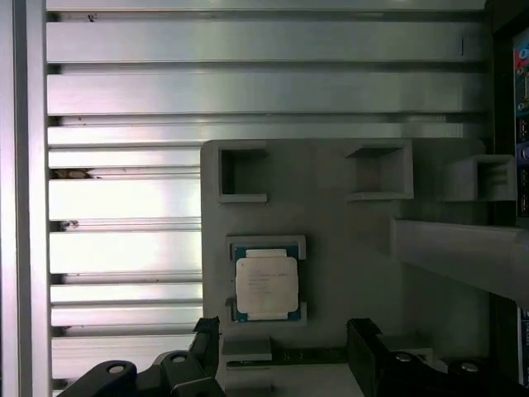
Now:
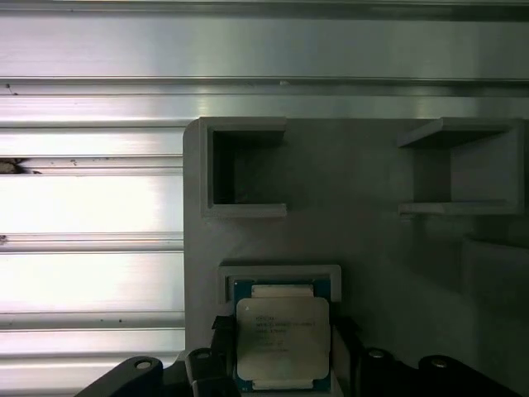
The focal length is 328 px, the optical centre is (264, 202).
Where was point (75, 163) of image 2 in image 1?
[125, 171]
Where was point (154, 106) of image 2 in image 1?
[180, 132]
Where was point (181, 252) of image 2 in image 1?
[198, 230]
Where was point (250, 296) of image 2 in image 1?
[245, 257]
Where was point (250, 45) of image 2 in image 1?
[243, 89]
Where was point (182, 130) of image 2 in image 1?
[199, 148]
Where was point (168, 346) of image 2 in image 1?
[189, 295]
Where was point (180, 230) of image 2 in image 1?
[198, 214]
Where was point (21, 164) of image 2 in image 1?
[88, 172]
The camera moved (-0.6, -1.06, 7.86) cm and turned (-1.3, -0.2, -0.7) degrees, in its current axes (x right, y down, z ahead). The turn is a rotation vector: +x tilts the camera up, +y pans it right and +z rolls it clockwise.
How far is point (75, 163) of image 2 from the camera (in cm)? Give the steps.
Same point in image 1: (125, 171)
Lens distortion: small
Without the rotation = (125, 171) rotated by (1.3, 0.2, 0.7) degrees = (126, 162)
Disparity in x = 126 - 75 = 51 px
Pixels from centre = 126 - 264 = -138 px
Depth = (focal length · move right - pixels from centre · move ahead) / disparity = (328 · (-0.6) - (-138) · 7.86) / 51 = (-196.8 - (-1084.68)) / 51 = 887.88 / 51 = 17.4 cm
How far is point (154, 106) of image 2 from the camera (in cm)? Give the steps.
Same point in image 1: (180, 132)
Lens distortion: small
Without the rotation = (180, 132) rotated by (1.3, 0.2, 0.7) degrees = (182, 123)
Disparity in x = 182 - 154 = 28 px
Pixels from centre = 182 - 264 = -82 px
Depth = (focal length · move right - pixels from centre · move ahead) / disparity = (328 · (-0.6) - (-82) · 7.86) / 28 = (-196.8 - (-644.52)) / 28 = 447.72 / 28 = 16.0 cm
